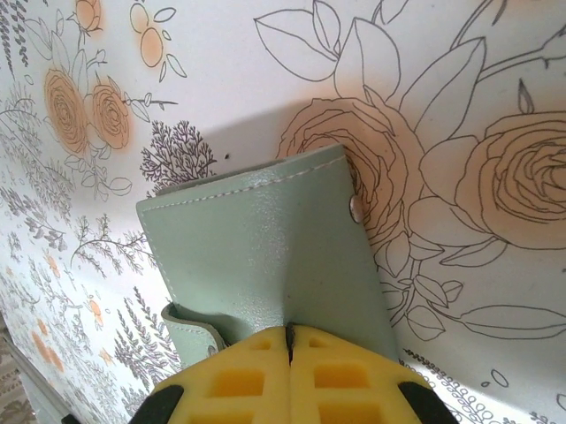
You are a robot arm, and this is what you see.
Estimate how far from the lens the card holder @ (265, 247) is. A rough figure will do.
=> 8 centimeters
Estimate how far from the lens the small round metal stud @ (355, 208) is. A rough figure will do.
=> 8 centimeters
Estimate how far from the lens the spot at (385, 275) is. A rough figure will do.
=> 9 centimeters
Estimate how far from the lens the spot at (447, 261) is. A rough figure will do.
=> 8 centimeters
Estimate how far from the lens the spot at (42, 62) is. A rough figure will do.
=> 16 centimeters
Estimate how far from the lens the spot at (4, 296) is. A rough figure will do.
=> 41 centimeters
